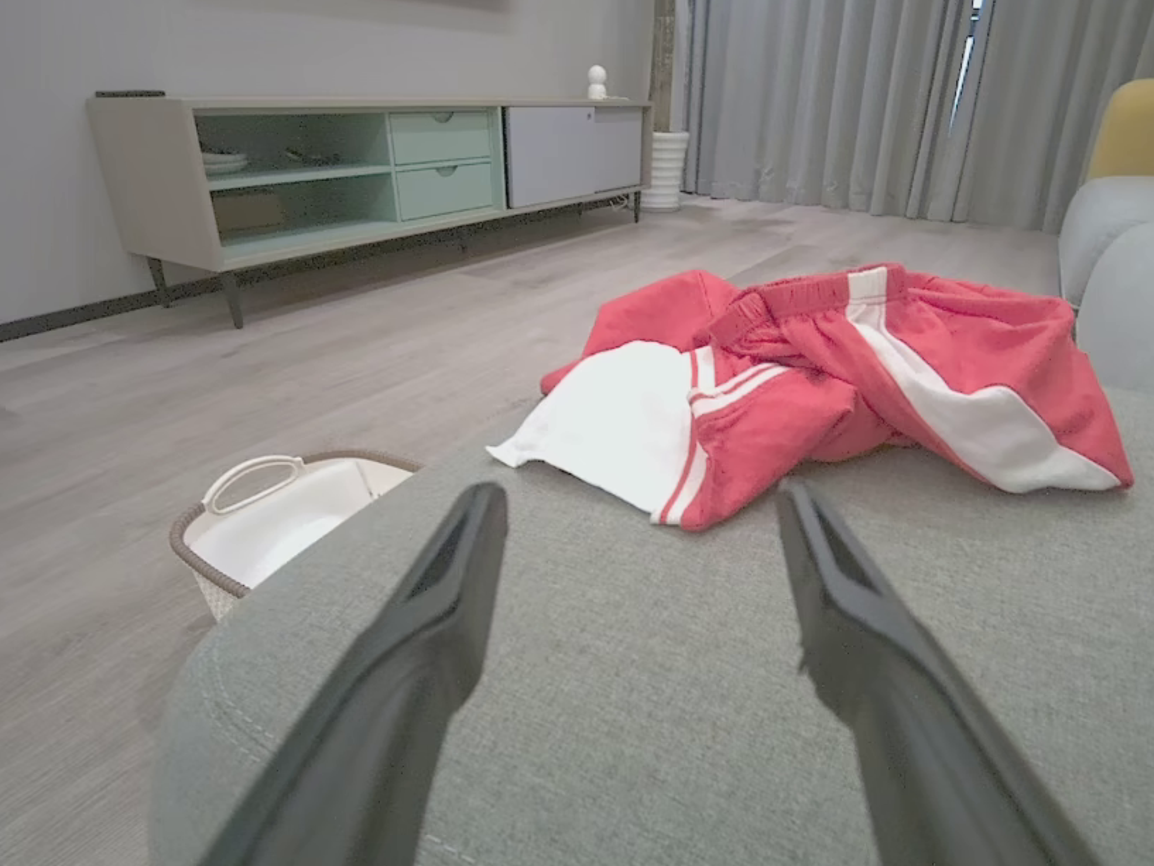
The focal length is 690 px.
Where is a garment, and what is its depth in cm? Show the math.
Position in the image: (729, 383)
Opposite edges: (528, 416), (1088, 362)
Span in pixels = sqrt((1088 - 528)^2 + (416 - 362)^2) = 563 px
Real span ≈ 28.3 cm
Distance from the camera = focal length * real span / span in pixels = 690 * 28.3 / 563 = 34.7 cm
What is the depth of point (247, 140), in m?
1.817
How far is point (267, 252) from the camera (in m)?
1.657
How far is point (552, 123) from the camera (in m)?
2.428
